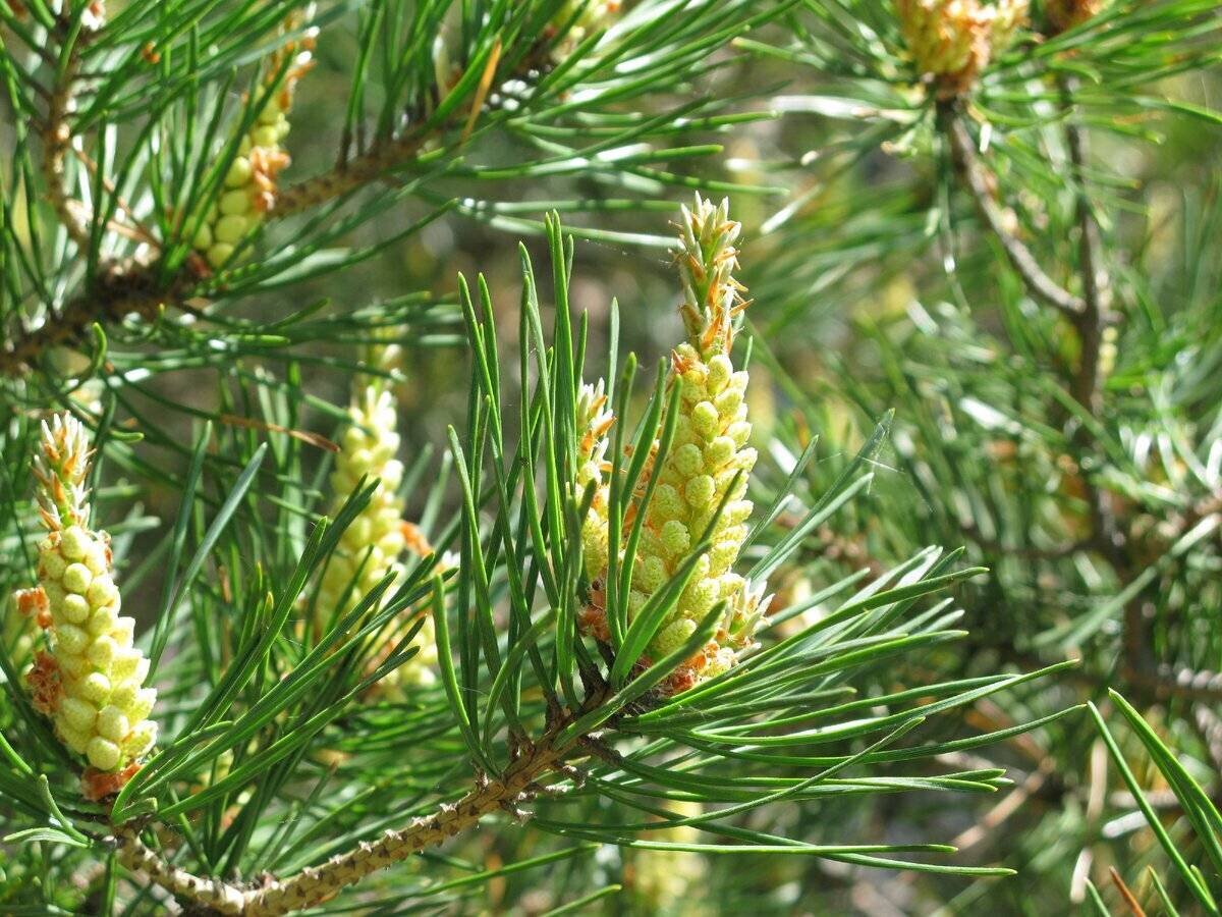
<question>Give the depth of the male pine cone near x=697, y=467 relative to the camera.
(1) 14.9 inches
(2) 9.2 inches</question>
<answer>(2) 9.2 inches</answer>
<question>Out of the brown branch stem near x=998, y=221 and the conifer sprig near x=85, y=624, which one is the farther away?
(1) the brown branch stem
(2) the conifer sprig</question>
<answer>(1) the brown branch stem</answer>
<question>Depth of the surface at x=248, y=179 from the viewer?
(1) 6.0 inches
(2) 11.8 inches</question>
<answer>(2) 11.8 inches</answer>
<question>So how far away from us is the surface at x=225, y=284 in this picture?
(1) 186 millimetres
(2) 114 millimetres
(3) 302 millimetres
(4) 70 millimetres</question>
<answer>(3) 302 millimetres</answer>
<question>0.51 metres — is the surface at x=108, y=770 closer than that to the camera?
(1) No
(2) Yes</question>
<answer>(2) Yes</answer>
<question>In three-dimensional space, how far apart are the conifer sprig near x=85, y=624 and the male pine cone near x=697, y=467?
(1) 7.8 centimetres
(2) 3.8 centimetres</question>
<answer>(1) 7.8 centimetres</answer>
